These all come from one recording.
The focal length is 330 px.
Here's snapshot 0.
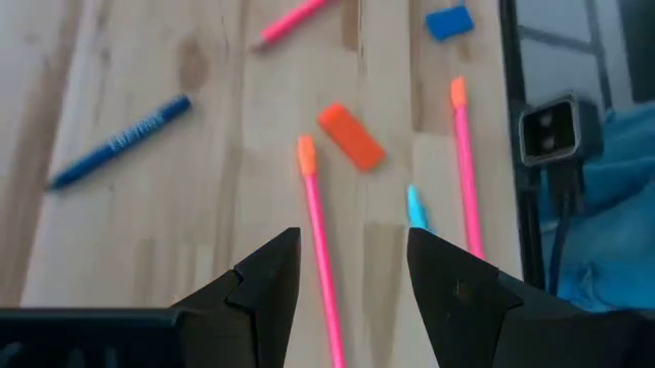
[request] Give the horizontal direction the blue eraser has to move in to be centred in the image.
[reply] left
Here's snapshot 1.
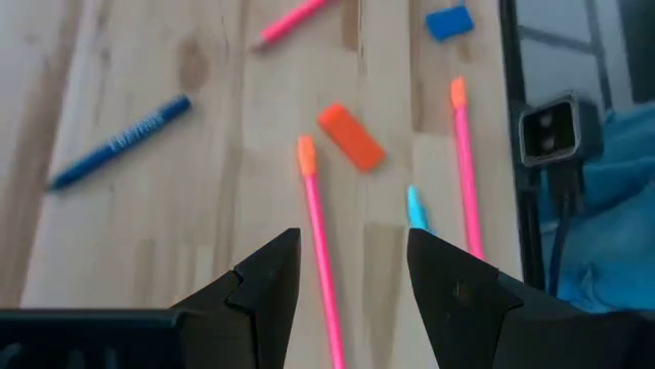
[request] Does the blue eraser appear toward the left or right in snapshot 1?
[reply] right
